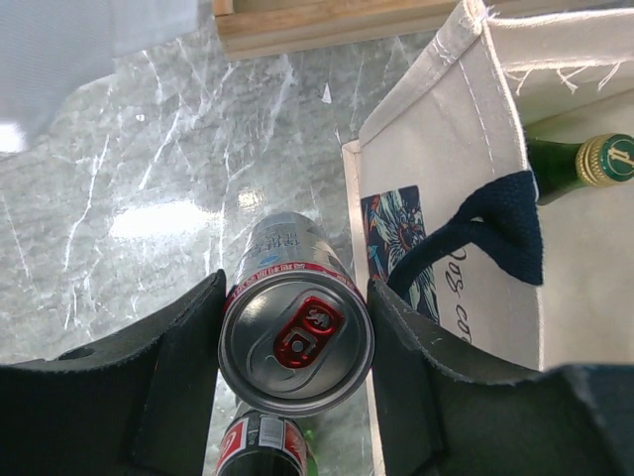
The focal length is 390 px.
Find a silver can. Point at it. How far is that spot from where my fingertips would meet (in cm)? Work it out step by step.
Where the fingertips would meet: pixel (300, 286), depth ≈ 14.9 cm
Silver can: pixel (295, 351), depth ≈ 12.4 cm
Forward = object depth − fingertip depth = 12.4 − 14.9 = -2.5 cm
Right of the fingertips ≈ 0.0 cm
Down from the fingertips ≈ 1.8 cm
Total distance = √(forward² + right² + down²) = √((-2.5)² + 0.0² + 1.8²) = 3.1 cm
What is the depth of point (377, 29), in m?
0.355
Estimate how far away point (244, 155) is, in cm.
37.0
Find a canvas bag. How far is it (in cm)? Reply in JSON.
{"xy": [493, 76], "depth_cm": 12.1}
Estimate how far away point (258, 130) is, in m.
0.370
